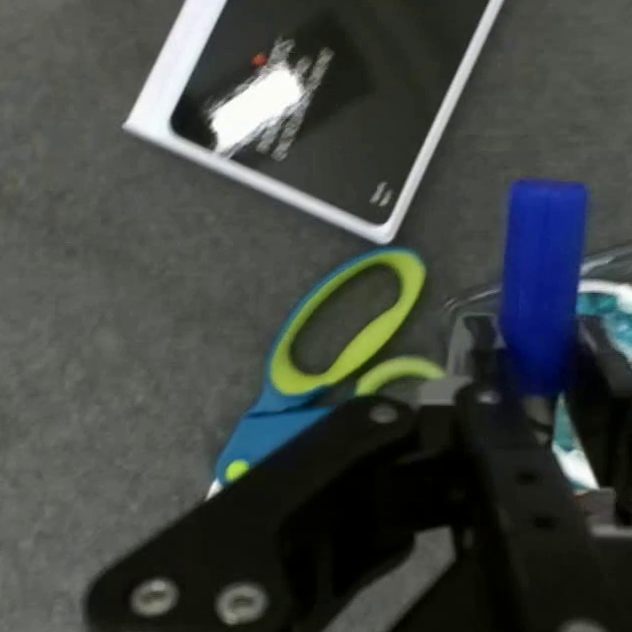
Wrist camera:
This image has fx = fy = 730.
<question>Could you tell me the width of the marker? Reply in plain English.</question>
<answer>Width-wise, the marker comes in at 1.7 cm.</answer>
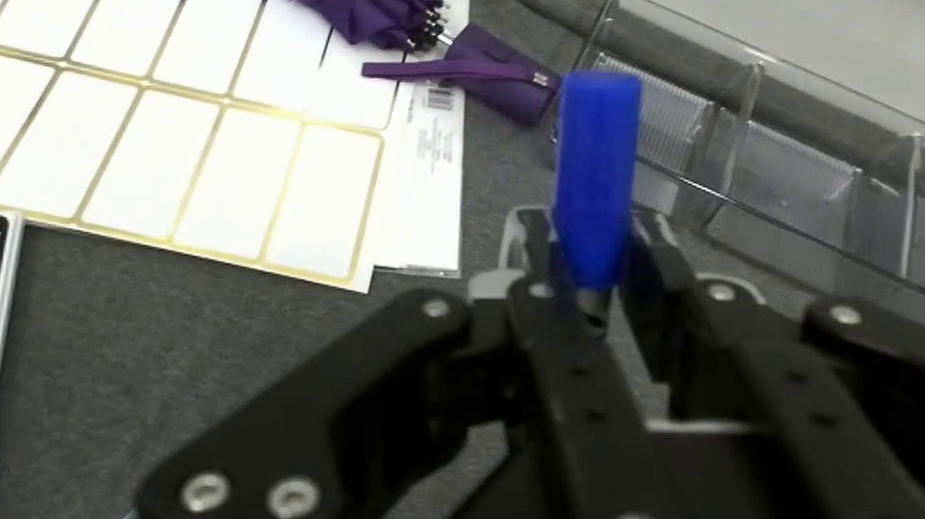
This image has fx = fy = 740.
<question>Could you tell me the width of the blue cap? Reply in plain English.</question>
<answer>Width-wise, the blue cap comes in at 1.7 cm.</answer>
